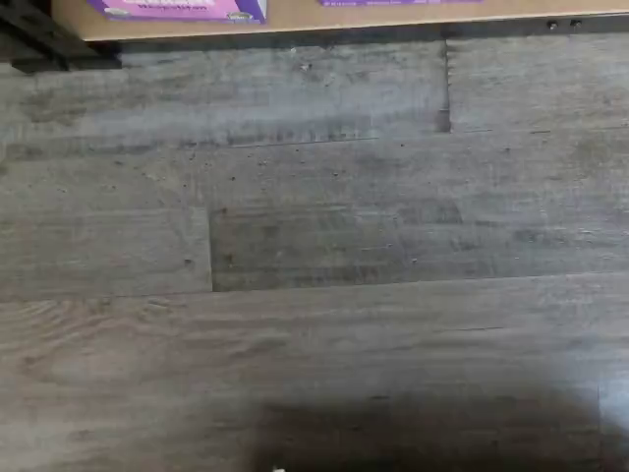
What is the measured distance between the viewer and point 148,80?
23.35 inches

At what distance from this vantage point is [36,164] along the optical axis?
600 millimetres

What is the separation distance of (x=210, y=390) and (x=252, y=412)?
4.6cm

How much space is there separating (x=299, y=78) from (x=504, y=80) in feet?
0.649

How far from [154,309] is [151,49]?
258 mm

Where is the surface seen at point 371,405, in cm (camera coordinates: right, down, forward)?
(4.7, 15.4, 57.7)

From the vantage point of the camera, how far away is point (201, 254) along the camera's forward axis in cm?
58.8

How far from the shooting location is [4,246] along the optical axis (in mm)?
602

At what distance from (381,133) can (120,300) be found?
0.308m

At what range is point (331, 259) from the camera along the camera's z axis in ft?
1.901

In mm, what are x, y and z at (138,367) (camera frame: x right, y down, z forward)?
(-184, 120, 594)

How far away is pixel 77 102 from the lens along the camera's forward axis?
598 mm

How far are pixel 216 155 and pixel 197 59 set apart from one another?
9.7 cm

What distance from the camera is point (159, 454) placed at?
59.2 centimetres

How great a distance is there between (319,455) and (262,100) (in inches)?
13.86

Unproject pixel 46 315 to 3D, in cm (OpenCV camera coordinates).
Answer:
(-27.7, 6.9, 59.9)

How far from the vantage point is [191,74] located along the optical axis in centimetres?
59.0

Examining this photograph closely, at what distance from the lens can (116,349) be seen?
23.42 inches
